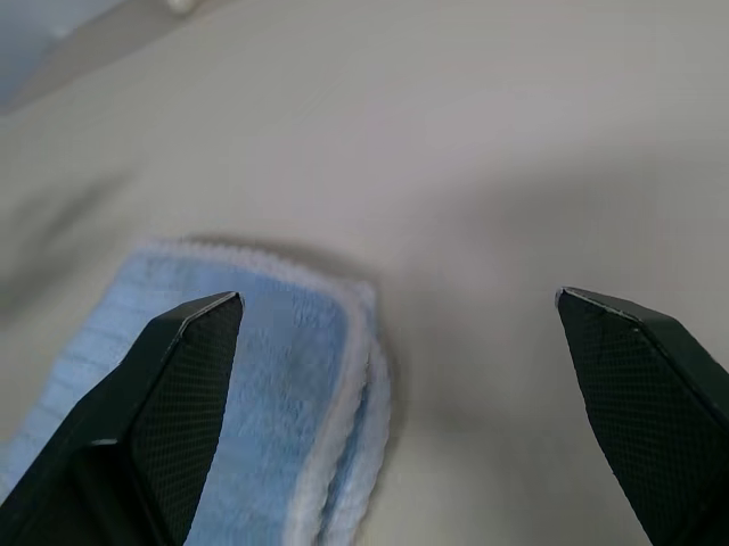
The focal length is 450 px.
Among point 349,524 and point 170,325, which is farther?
point 349,524

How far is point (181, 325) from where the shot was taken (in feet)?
0.239

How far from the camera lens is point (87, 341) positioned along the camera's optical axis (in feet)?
0.727

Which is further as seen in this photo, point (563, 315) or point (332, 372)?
point (332, 372)

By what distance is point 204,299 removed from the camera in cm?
9.1

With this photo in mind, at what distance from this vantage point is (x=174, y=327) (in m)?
0.073

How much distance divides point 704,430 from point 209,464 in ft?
0.245

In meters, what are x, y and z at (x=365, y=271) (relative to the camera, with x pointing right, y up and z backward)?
(0.002, 0.000, -0.180)

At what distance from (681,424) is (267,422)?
0.124 metres

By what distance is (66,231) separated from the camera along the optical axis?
1.159 ft

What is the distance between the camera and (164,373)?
0.064 m

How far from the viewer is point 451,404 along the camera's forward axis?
13.9 centimetres

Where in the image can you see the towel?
[262, 387]

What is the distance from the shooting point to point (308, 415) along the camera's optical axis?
5.94 inches

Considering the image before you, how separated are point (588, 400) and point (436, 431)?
0.058 metres

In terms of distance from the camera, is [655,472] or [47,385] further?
[47,385]

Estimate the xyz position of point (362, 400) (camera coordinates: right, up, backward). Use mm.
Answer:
(1, -43, -149)

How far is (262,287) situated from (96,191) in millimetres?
260
